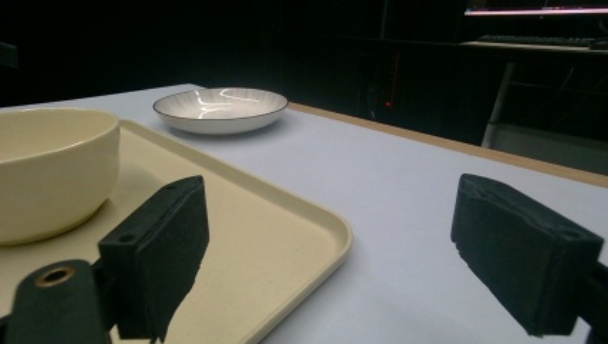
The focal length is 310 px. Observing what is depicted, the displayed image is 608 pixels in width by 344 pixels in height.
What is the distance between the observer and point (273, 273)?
18.0cm

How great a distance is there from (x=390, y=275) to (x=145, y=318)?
15.1 cm

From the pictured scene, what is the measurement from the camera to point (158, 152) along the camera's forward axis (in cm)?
33.2

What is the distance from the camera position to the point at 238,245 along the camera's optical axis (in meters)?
0.200

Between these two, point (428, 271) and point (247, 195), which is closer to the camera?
point (428, 271)

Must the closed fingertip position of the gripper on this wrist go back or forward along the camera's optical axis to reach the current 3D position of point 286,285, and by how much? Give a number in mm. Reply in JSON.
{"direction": "forward", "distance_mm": 60}

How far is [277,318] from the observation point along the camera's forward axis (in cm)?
14.2

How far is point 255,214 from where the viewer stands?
23.2 centimetres

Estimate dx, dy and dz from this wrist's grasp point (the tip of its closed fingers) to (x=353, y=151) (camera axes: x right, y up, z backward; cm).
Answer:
(4.8, 3.0, -24.4)

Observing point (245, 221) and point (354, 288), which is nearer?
point (354, 288)

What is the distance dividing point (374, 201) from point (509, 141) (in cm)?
148.4

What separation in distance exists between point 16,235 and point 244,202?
0.140 m

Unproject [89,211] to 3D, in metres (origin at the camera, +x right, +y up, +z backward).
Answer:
(-0.146, -0.027, -0.211)

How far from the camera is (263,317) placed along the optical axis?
0.153 m

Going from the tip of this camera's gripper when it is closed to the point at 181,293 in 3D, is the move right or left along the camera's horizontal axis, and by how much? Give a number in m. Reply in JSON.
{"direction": "left", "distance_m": 0.039}

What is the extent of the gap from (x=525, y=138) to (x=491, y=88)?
282 mm

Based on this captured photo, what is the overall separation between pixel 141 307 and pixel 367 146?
331 mm

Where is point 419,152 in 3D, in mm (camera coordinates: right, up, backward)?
(133, 22, -358)

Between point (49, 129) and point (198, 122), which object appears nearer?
point (49, 129)

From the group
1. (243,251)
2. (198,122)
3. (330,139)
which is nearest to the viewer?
(243,251)

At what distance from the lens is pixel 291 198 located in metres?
0.234

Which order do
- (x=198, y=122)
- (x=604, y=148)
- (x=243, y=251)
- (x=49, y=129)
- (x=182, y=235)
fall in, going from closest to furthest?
(x=182, y=235) < (x=243, y=251) < (x=49, y=129) < (x=198, y=122) < (x=604, y=148)

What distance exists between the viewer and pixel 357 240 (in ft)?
0.702

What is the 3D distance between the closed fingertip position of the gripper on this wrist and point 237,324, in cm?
8.7

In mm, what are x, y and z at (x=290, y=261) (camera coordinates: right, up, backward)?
(-8, -54, -189)

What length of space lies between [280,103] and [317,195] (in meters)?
0.217

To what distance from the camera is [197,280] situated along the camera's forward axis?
0.569 ft
